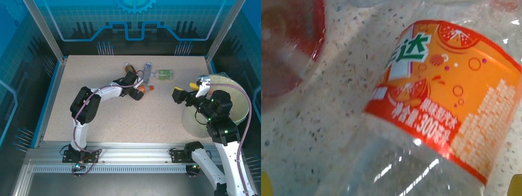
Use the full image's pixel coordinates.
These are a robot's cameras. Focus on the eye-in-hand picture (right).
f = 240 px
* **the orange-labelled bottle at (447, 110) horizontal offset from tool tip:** 0.7in right.
